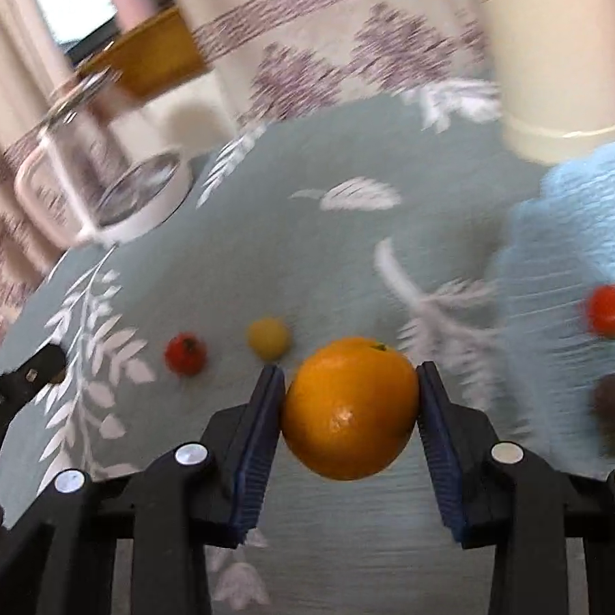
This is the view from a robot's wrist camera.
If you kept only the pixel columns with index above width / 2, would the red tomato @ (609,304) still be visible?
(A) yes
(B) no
(A) yes
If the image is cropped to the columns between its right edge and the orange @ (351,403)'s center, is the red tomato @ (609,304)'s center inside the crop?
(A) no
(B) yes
(B) yes
